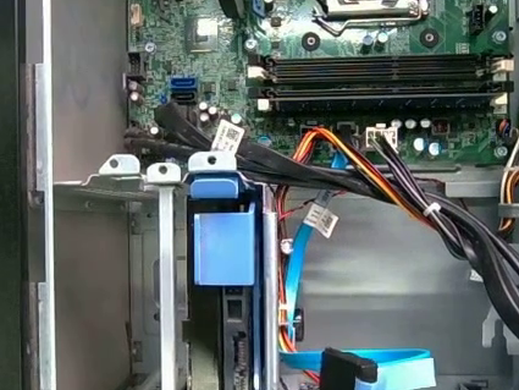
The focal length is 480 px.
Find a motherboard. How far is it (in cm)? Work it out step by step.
Position in the image: (360, 32)
Edges: (128, 46), (508, 46)
Size in pixels = 508 - 128 = 380 px
Physical size ~ 24.3 cm
Depth = focal length * physical size / size in pixels = 480 * 24.3 / 380 = 30.7 cm
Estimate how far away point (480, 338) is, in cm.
32.2
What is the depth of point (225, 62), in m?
0.313
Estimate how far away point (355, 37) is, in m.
0.308
